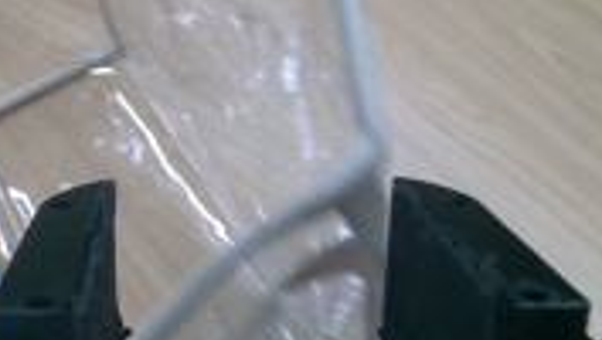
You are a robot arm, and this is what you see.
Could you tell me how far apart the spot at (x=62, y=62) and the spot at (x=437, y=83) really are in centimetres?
21.2 centimeters
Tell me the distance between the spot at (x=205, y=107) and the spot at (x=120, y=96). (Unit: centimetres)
4.8 centimeters
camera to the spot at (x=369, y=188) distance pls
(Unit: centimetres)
15.4 centimeters
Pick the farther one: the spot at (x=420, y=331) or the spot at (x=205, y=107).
The spot at (x=205, y=107)
